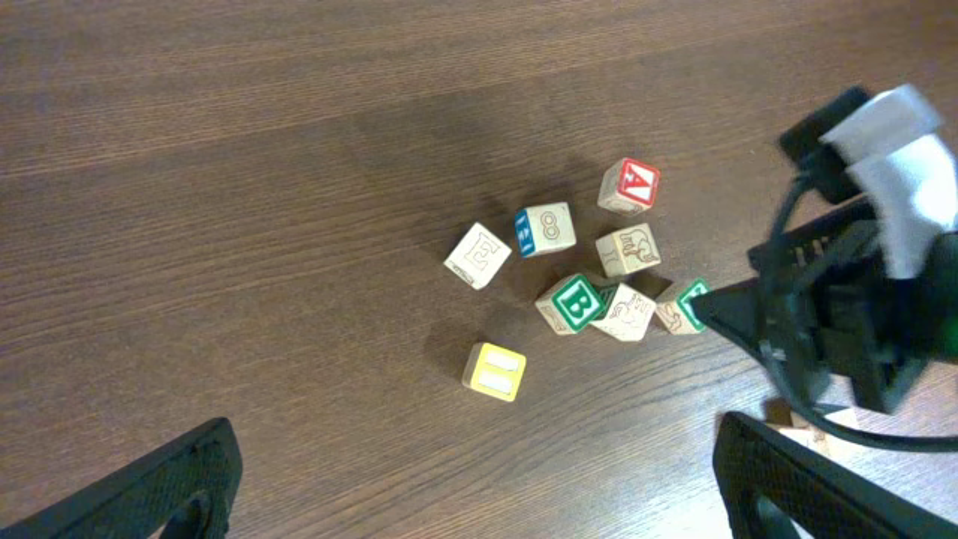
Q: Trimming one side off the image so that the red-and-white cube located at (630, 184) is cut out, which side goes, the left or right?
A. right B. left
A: A
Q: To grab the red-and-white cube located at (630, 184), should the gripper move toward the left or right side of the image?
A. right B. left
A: A
